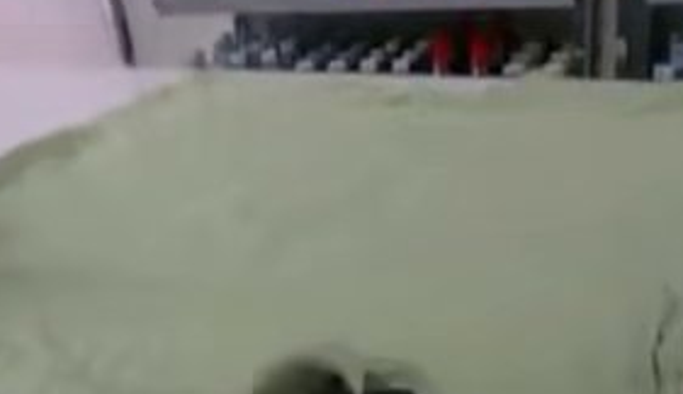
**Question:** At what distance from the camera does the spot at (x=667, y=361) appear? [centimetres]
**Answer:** 34.0 centimetres.

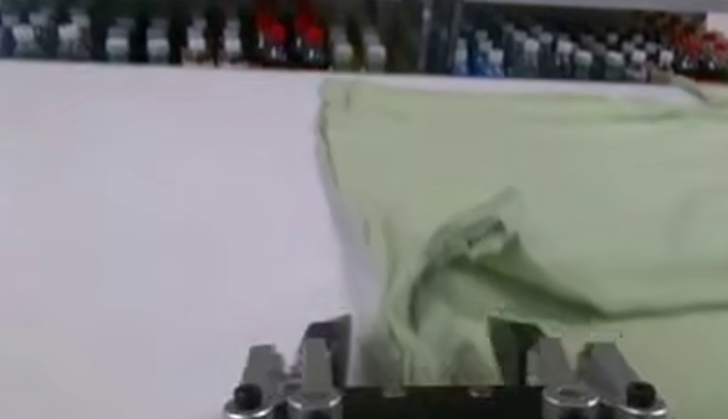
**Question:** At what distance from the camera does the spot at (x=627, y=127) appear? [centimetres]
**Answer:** 45.4 centimetres.

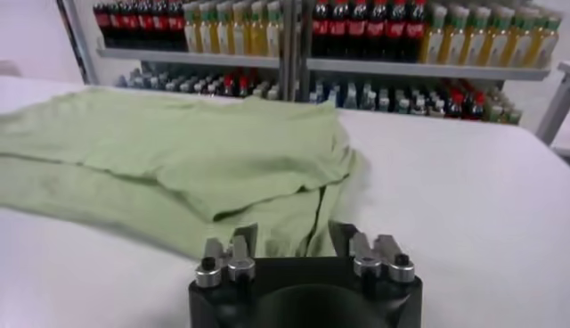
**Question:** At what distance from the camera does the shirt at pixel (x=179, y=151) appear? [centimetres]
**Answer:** 39.3 centimetres.

